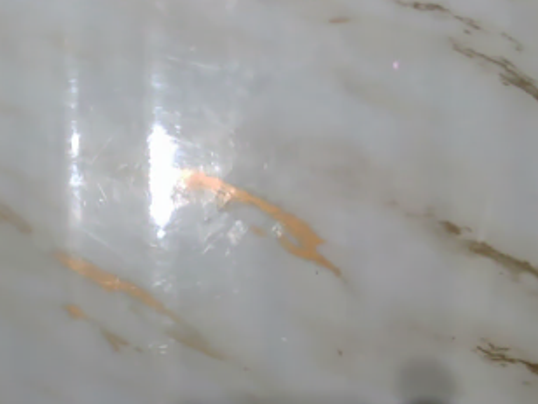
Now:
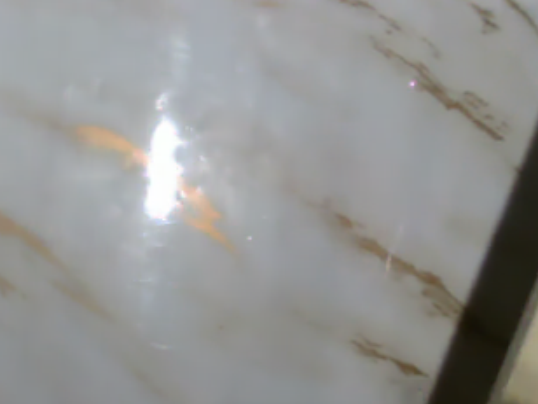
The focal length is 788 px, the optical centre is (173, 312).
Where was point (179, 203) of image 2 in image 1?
[278, 234]
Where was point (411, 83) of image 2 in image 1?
[497, 79]
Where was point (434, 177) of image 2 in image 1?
[534, 171]
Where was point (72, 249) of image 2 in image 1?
[177, 295]
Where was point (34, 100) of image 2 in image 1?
[118, 152]
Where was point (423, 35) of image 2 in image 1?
[503, 30]
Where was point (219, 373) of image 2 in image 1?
[342, 399]
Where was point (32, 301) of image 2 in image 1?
[144, 353]
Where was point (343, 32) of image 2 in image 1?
[421, 38]
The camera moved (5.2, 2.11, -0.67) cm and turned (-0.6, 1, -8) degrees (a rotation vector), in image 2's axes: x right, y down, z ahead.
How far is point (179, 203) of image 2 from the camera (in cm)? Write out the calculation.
In image 1: (278, 234)
Lens distortion: small
Corrected for the turn = (278, 234) rotated by (0.6, -1, 8) degrees = (275, 240)
Disparity in x = 275 - 179 = 96 px
Pixels from centre = 275 - 173 = 102 px
Depth = (focal length · move right - pixels from centre · move ahead) / disparity = (788 · 5.2 - 102 · (-0.67)) / 96 = (4097.6 - (-68.34)) / 96 = 4165.94 / 96 = 43.4 cm
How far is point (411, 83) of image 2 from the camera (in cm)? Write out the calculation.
In image 1: (497, 79)
Lens distortion: small
Corrected for the turn = (497, 79) rotated by (0.6, -1, 8) degrees = (512, 118)
Disparity in x = 512 - 411 = 101 px
Pixels from centre = 512 - 173 = 339 px
Depth = (focal length · move right - pixels from centre · move ahead) / disparity = (788 · 5.2 - 339 · (-0.67)) / 101 = (4097.6 - (-227.13)) / 101 = 4324.73 / 101 = 42.8 cm
